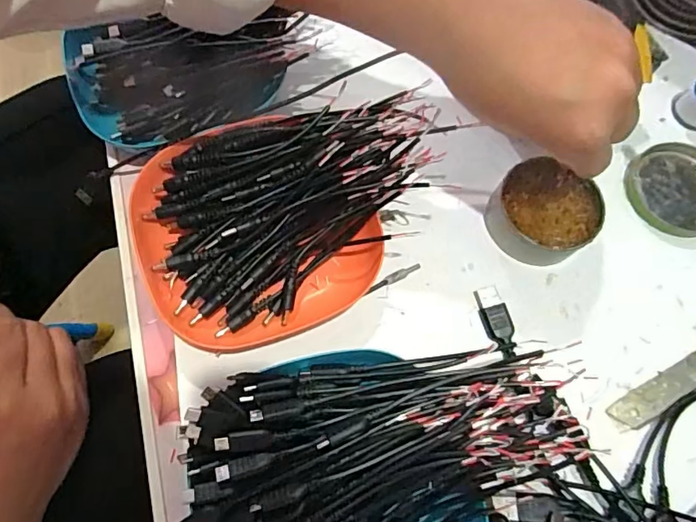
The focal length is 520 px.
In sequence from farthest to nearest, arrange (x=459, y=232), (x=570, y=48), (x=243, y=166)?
(x=459, y=232)
(x=243, y=166)
(x=570, y=48)

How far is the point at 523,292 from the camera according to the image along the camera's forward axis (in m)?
0.338

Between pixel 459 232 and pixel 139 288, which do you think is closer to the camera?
pixel 139 288

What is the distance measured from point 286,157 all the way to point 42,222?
8.31 inches

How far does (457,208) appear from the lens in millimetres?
355

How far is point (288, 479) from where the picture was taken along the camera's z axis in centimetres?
24.9

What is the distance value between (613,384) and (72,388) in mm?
321

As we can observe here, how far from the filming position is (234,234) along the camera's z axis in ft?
0.997

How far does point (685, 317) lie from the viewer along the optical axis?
1.124 feet

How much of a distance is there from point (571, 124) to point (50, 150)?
343mm

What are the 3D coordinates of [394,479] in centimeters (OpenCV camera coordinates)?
(2.2, 10.6, 25.3)

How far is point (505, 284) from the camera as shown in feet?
1.112

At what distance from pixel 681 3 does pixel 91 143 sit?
1.458ft

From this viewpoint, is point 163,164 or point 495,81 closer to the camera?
point 495,81

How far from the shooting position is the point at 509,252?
34.6 cm

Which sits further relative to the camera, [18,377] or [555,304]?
[555,304]

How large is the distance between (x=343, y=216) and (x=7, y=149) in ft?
0.841

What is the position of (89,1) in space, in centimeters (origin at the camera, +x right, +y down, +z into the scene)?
(-12.8, -12.9, 24.8)

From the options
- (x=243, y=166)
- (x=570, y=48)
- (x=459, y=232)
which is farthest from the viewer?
(x=459, y=232)

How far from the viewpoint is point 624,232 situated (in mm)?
357

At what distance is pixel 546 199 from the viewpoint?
0.341 m

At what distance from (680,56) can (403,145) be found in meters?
0.258

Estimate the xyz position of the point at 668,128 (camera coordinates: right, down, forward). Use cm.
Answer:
(22.8, -9.5, 39.1)
